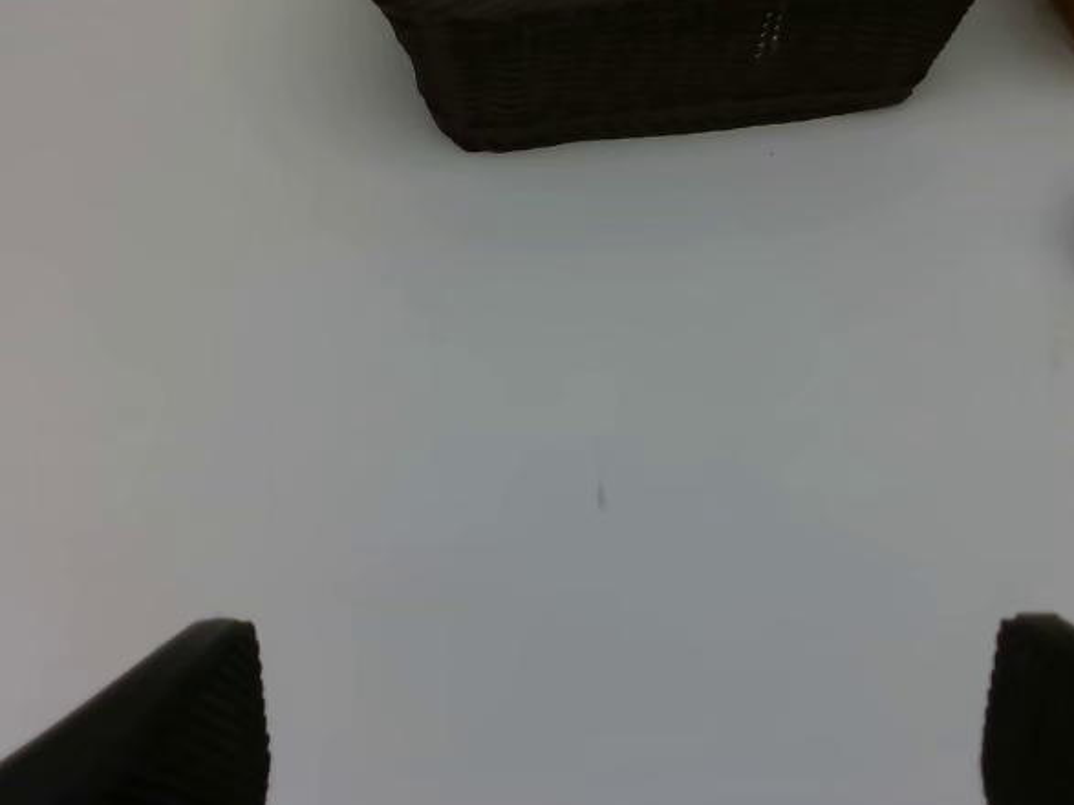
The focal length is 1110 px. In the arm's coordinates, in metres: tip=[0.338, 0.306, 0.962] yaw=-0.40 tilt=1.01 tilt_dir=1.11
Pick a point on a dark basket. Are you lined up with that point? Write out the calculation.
Dark basket: at (677, 48)
Where the gripper would land if lowered straight down: below the image
Error right in the image ≈ 0.053 m
Error up in the image ≈ 0.354 m
Image right, in the arm's axes = (cos(yaw), sin(yaw)) = (cos(-0.40), sin(-0.40)) = (0.921, -0.389)
Image up, in the arm's axes = (-sin(yaw), cos(yaw)) = (0.389, 0.921)
Move = error right × image right + error up × image up = 0.053 × (0.921, -0.389) + 0.354 × (0.389, 0.921) = (0.187, 0.305) m
Target = tip + move = (0.338, 0.306) + (0.187, 0.305) = (0.525, 0.611) m
Length of the move = √(0.187² + 0.305²) = 0.358 m
Lined up (within 0.02 m)? 0.358 ≥ 0.02, so no
